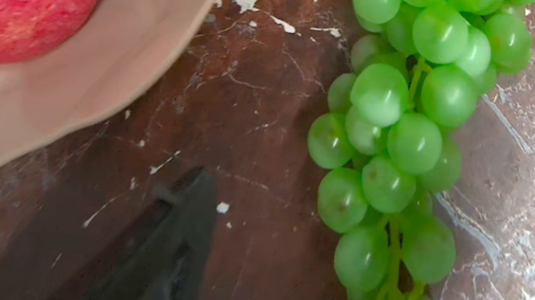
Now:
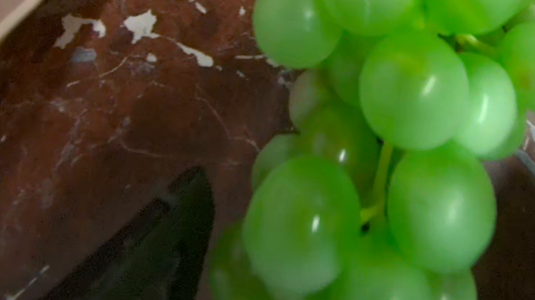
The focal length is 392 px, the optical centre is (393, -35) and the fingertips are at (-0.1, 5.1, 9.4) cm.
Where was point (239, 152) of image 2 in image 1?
[310, 89]
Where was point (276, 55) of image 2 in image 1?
[352, 23]
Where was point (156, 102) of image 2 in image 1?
[255, 53]
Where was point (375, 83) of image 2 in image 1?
[421, 28]
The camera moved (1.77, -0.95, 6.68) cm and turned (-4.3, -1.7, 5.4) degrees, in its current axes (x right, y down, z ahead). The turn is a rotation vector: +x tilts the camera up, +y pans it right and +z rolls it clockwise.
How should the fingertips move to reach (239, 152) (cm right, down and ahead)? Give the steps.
Same point in image 1: (310, 89)
Lens distortion: small
Corrected for the turn = (310, 89) rotated by (4.3, 1.7, -5.4) degrees = (334, 63)
Parallax in x = 334 - 239 = 95 px
Pixels from centre = 334 - 393 = -59 px
Depth = (focal length * move right - pixels from centre * move ahead) / parallax = (392 * 1.77 - (-59) * 6.68) / 95 = (693.84 - (-394.12)) / 95 = 1087.96 / 95 = 11.5 cm
Right of the camera: about -4.5 cm
Down from the camera: about 5.1 cm
Offset = (right, down, depth) - fingertips = (-4.5, 5.1, 11.5) - (-0.1, 5.1, 9.4) = (-4.4, 0.0, 2.1) cm
Between the fingers? no
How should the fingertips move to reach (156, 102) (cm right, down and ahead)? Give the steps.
Same point in image 1: (255, 53)
Lens distortion: small
Corrected for the turn = (255, 53) rotated by (4.3, 1.7, -5.4) degrees = (277, 34)
Parallax in x = 277 - 156 = 121 px
Pixels from centre = 277 - 393 = -116 px
Depth = (focal length * move right - pixels from centre * move ahead) / parallax = (392 * 1.77 - (-116) * 6.68) / 121 = (693.84 - (-774.88)) / 121 = 1468.72 / 121 = 12.1 cm
Right of the camera: about -7.3 cm
Down from the camera: about 4.0 cm
Offset = (right, down, depth) - fingertips = (-7.3, 4.0, 12.1) - (-0.1, 5.1, 9.4) = (-7.2, -1.1, 2.7) cm
Between the fingers? no
